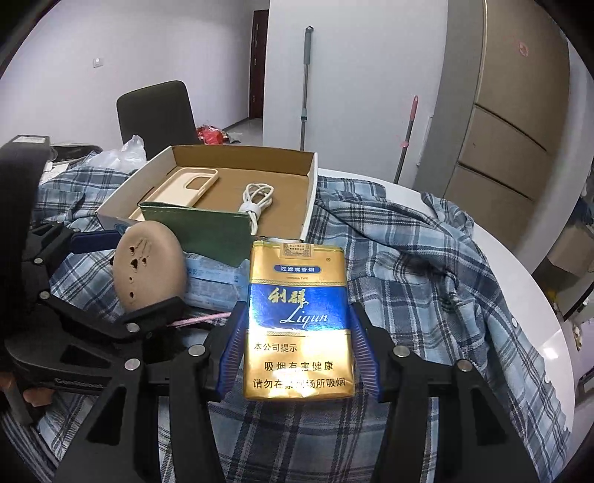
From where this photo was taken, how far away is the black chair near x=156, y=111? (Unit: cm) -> 72.4cm
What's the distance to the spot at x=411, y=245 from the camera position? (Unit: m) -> 0.198m
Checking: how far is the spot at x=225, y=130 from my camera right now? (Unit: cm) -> 297.4cm
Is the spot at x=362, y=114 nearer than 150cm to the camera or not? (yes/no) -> yes
